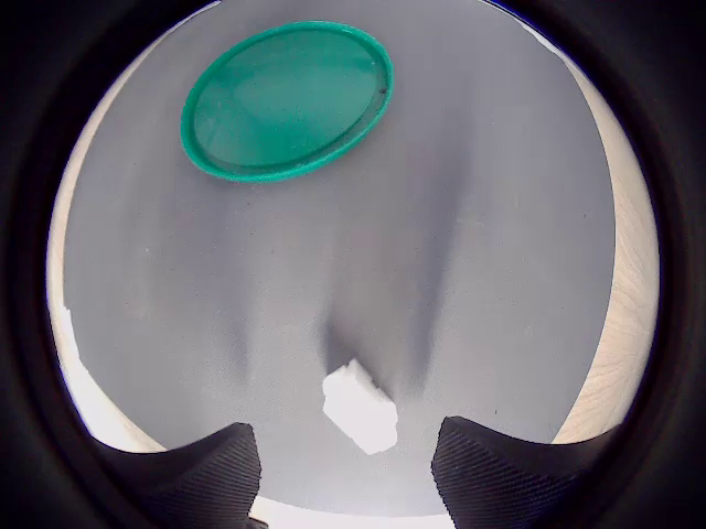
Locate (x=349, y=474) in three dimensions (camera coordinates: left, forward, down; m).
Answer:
(0.003, 0.103, 0.086)

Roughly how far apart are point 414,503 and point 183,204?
0.564ft

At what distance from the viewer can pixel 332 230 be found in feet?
0.318

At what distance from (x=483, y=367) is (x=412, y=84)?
109 mm

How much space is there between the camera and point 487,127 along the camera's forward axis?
94mm

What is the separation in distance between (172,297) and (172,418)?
0.065 metres

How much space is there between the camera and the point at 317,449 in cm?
10.2

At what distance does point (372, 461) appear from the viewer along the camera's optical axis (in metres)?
0.102

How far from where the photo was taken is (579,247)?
0.316 feet

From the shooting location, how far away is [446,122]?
0.094 meters

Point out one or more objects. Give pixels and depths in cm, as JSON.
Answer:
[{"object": "green lid", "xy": [287, 99], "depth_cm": 9.1}, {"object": "terminal", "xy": [360, 408], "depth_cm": 8.4}]

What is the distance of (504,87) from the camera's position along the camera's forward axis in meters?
0.092

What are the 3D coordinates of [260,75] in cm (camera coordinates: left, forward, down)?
(3.8, 9.0, -7.9)

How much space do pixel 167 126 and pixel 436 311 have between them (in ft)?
0.453

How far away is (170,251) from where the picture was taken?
97mm
